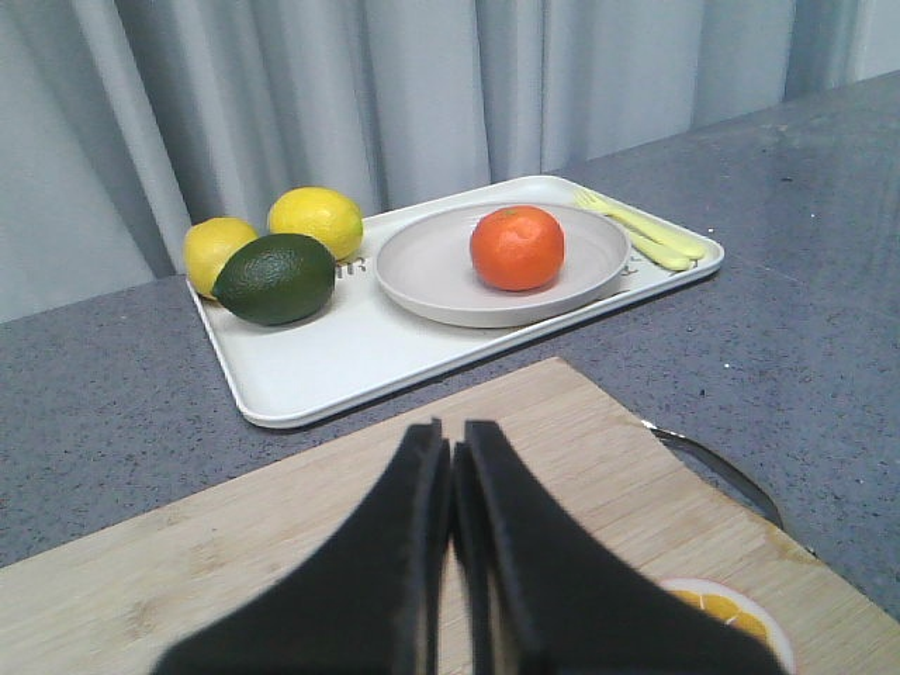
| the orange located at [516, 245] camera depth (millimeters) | 487 |
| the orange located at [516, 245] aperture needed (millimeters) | 69 |
